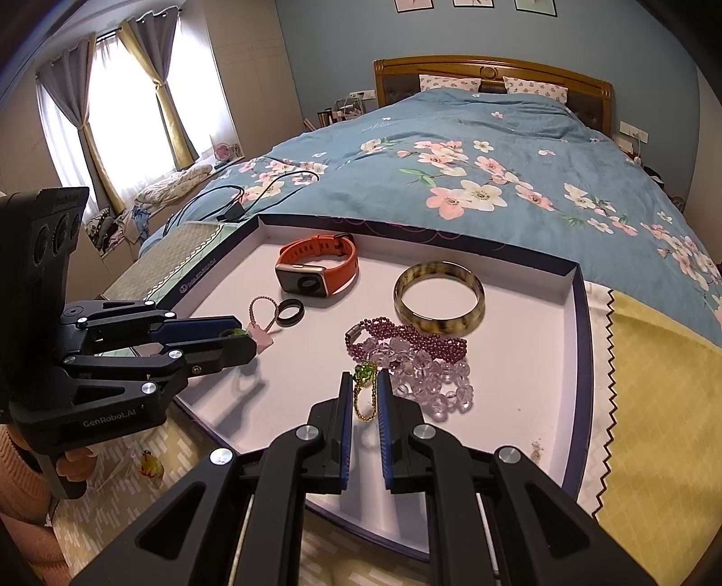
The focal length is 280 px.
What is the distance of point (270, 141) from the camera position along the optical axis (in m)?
2.133

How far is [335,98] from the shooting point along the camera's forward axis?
6.543ft

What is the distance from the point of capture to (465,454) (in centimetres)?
6.8

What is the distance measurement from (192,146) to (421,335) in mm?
2636

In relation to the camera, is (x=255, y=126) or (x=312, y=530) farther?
(x=255, y=126)

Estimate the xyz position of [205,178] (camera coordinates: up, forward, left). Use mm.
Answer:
(1075, 1783, 1259)

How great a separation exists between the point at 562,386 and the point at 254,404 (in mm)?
182

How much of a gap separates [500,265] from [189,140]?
2635 mm

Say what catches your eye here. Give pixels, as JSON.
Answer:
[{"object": "purple bead bracelets", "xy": [419, 355]}, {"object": "green-beaded gold chain", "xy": [367, 392]}]

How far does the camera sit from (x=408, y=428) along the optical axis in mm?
85

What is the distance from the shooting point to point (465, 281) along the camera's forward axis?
0.190m

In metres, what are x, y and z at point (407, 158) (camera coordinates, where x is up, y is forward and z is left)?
(0.317, 0.504, -0.092)

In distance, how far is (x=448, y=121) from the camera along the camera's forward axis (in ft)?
2.660

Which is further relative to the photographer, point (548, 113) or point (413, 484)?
point (548, 113)

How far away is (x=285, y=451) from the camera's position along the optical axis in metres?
0.070

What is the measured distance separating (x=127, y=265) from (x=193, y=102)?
154.0cm

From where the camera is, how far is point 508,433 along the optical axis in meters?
0.117

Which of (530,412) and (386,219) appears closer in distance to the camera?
(530,412)
